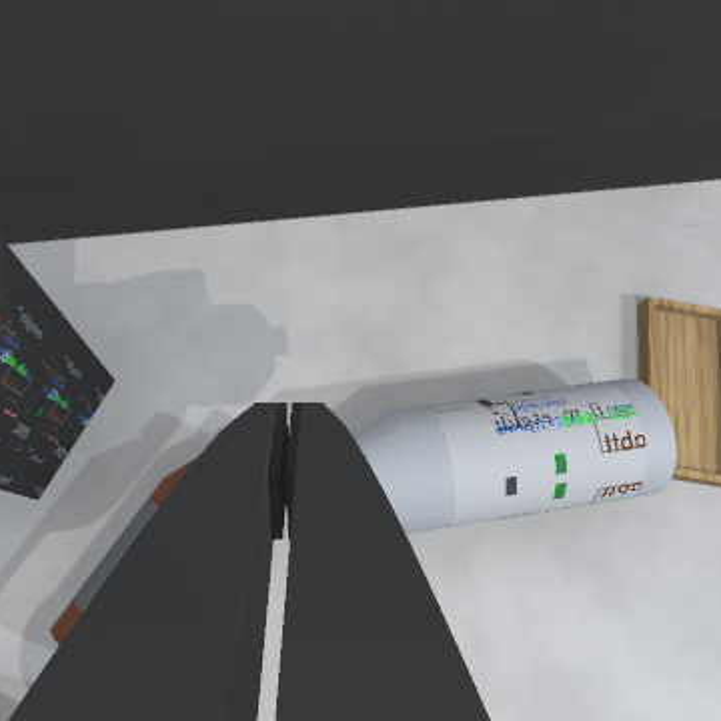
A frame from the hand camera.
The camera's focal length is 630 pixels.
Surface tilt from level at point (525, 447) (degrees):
2°
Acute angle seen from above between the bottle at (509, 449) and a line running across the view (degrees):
10°
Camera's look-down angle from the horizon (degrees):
70°
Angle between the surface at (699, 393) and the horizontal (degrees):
0°
